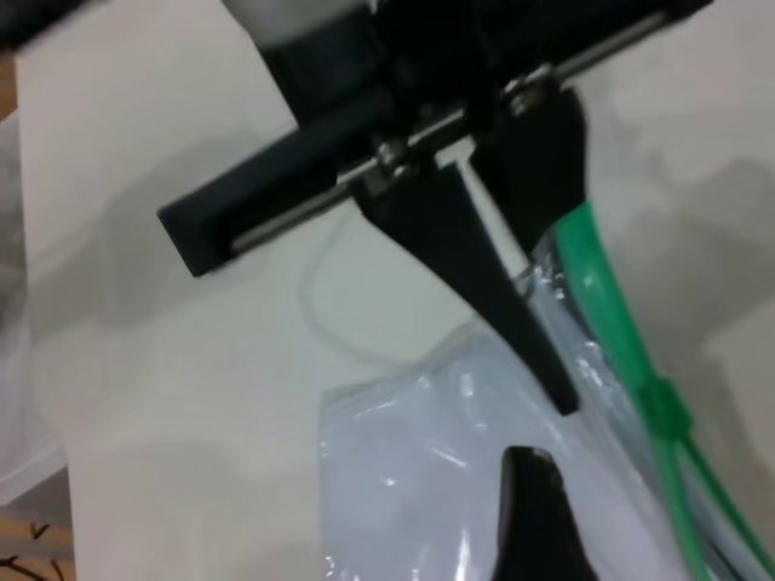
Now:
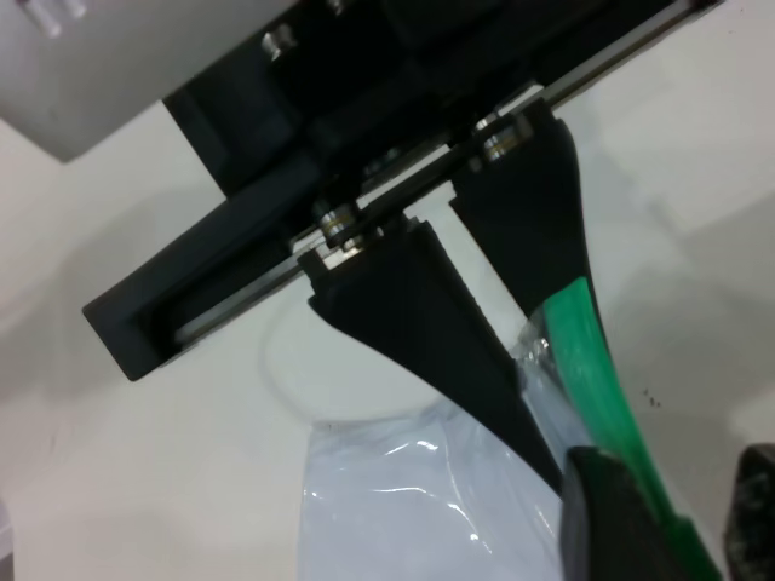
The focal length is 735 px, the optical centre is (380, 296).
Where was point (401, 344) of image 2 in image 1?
moved
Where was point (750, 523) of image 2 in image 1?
on the gripper
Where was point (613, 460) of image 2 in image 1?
on the gripper
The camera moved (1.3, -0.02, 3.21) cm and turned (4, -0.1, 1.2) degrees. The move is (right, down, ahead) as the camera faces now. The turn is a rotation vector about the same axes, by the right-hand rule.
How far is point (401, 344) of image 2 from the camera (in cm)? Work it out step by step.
Same point in image 1: it moved, so can't triangulate
Estimated depth ≈ 14.7 cm
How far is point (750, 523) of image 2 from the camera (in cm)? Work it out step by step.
Same point in image 1: it moves with the camera, so can't triangulate
Estimated depth ≈ 12.0 cm
